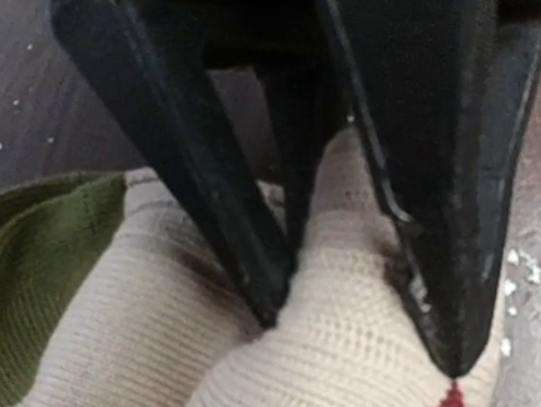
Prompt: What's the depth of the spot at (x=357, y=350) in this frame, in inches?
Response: Around 2.7 inches

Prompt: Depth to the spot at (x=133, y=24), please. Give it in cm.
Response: Around 6.9 centimetres

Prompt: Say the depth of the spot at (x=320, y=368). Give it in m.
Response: Around 0.068 metres

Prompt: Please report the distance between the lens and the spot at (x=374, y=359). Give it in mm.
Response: Around 67 millimetres

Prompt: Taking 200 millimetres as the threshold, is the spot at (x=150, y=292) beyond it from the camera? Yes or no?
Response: No

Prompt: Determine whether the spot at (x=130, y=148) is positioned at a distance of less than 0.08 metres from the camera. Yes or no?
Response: No

